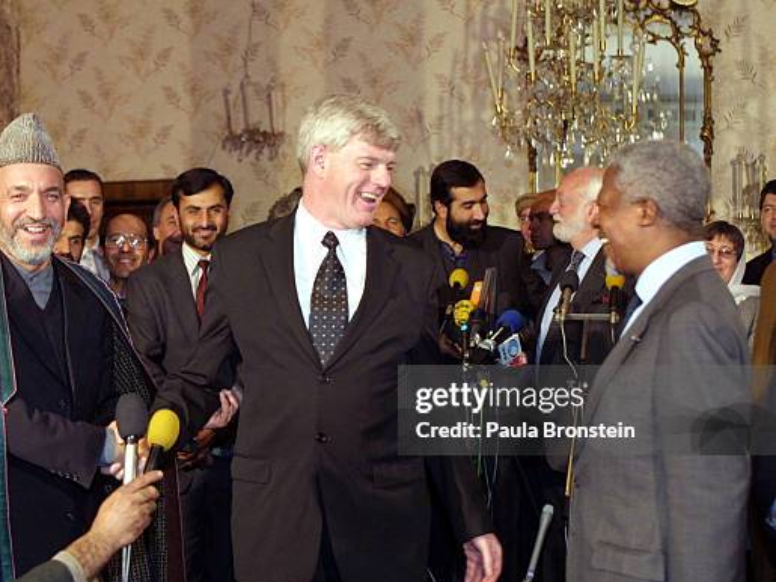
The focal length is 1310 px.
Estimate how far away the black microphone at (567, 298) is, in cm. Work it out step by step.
Edge pixels: (572, 268), (559, 321)
Physical span across the view ≈ 19.5 cm
Span in the image = √((572 - 559)² + (321 - 268)²) = 55 px
Distance = focal length × physical span / span in the image = 1310 × 19.5 / 55 = 464.5 cm
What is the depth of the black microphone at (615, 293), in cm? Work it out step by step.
Edge pixels: (615, 270), (613, 324)
Physical span across the view ≈ 16.8 cm
Span in the image = √((615 - 613)² + (324 - 270)²) = 54 px
Distance = focal length × physical span / span in the image = 1310 × 16.8 / 54 = 407.6 cm
